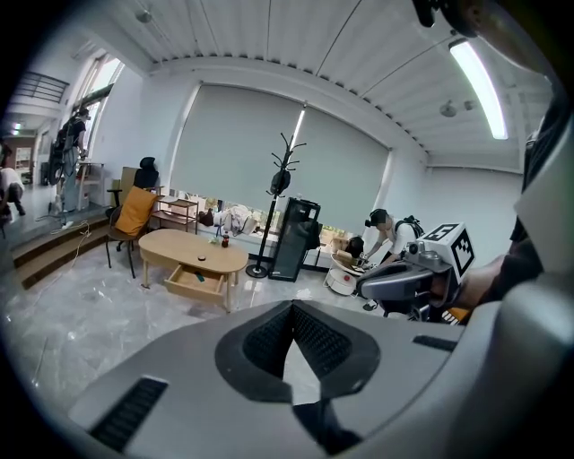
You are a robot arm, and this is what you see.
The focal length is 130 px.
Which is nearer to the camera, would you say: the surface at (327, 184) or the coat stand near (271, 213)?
Pretty sure it's the coat stand near (271, 213).
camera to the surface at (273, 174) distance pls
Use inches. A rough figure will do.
I'd estimate 75 inches.
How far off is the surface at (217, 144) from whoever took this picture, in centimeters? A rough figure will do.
The surface at (217, 144) sits about 167 centimeters away.
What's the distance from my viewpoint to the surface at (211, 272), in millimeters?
The camera is 955 millimeters from the surface at (211, 272).
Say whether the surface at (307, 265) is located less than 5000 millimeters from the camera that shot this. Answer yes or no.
yes
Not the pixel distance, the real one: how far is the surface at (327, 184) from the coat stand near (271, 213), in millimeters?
I'd say 1068 millimeters.
